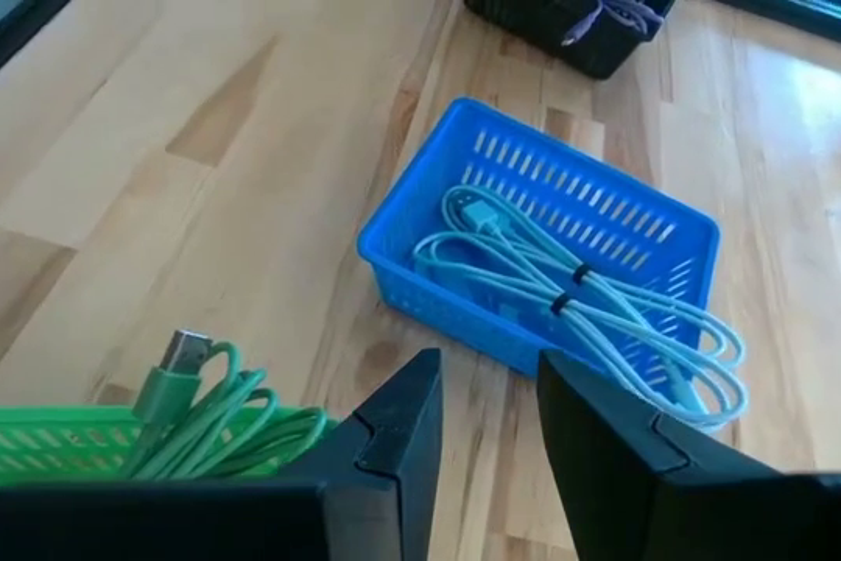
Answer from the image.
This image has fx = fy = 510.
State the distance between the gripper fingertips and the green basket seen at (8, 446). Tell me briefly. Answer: Something like 18 cm.
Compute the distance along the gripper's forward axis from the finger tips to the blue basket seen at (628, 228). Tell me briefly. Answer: About 18 cm.
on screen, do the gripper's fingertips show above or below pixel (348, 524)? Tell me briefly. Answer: The gripper's fingertips appear above pixel (348, 524) in the photo.
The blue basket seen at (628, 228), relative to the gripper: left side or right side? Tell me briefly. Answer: Right.
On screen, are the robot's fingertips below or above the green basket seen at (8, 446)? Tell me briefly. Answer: The robot's fingertips appear above the green basket seen at (8, 446) in the camera image.
